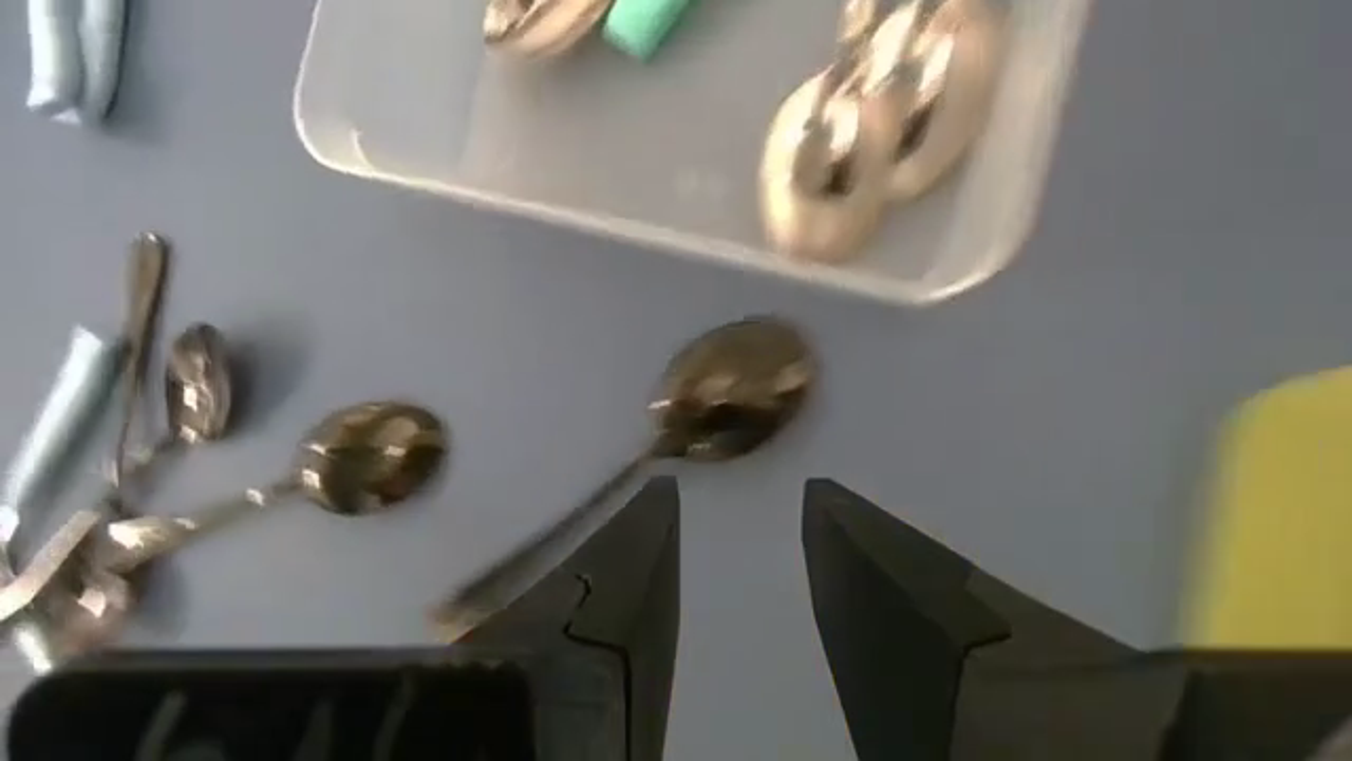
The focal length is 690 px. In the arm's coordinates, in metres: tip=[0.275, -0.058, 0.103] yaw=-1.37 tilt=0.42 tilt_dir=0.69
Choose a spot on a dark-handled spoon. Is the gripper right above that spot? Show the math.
Dark-handled spoon: at (727, 392)
Going straight down, the gripper lands at: (788, 451)
Offset right in the picture ≈ -0.019 m
Offset up in the picture ≈ 0.019 m
Picture right, in the arm's axes = (cos(yaw), sin(yaw)) = (cos(-1.37), sin(-1.37)) = (0.199, -0.980)
Picture up, in the arm's axes = (-sin(yaw), cos(yaw)) = (0.980, 0.199)
Move = offset right * picture right + offset up * picture up = -0.019 * (0.199, -0.980) + 0.019 * (0.980, 0.199) = (0.015, 0.022) m
Target = tip + move = (0.275, -0.058) + (0.015, 0.022) = (0.290, -0.036) m
Length of the move = sqrt(0.015^2 + 0.022^2) = 0.027 m
Lined up (within 0.02 m)? 0.027 >= 0.02, so no
